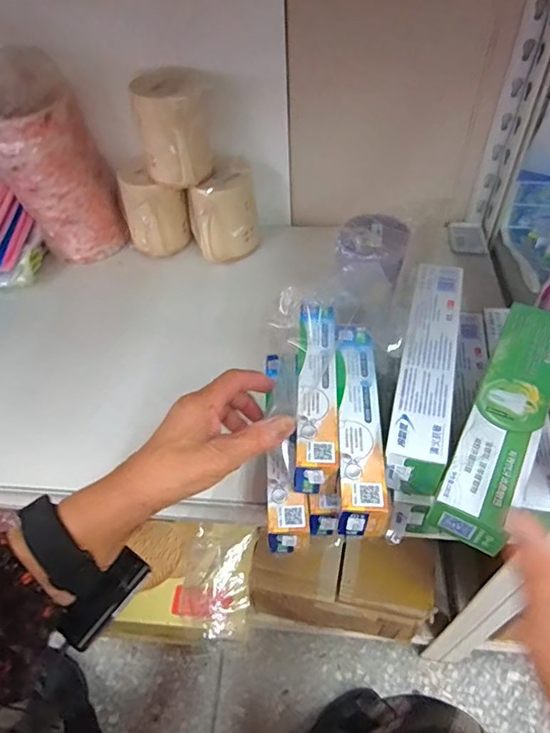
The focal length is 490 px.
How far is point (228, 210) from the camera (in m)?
0.614
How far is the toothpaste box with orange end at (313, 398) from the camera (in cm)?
43.8
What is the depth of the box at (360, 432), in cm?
41.8
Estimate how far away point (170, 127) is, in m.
0.546
